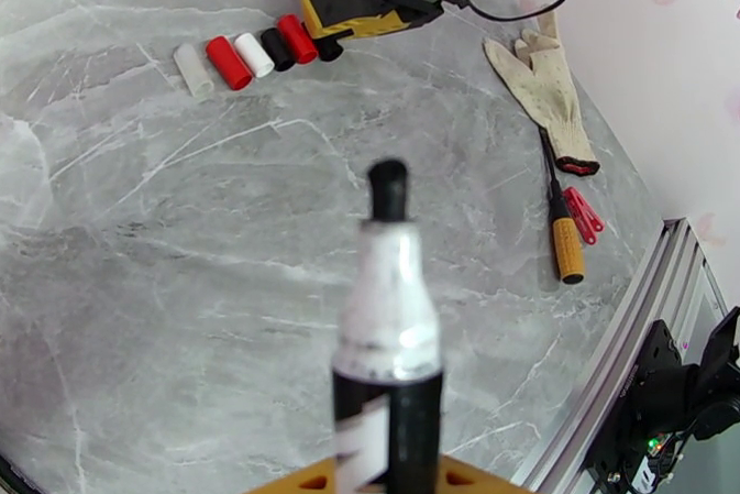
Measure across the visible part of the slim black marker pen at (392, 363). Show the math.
True size ≈ 1.3 cm
Edges: (332, 363), (441, 363)
Size in pixels = 441 - 332 = 109 px
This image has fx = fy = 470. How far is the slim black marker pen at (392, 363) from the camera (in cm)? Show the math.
Distance from the camera = focal length * true size / size in pixels = 470 * 1.3 / 109 = 5.6 cm
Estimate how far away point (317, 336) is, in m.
0.26
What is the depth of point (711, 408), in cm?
27.6
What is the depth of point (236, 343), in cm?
23.3
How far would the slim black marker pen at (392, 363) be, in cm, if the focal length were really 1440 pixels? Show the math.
Distance from the camera = focal length * true size / size in pixels = 1440 * 1.3 / 109 = 17.2 cm
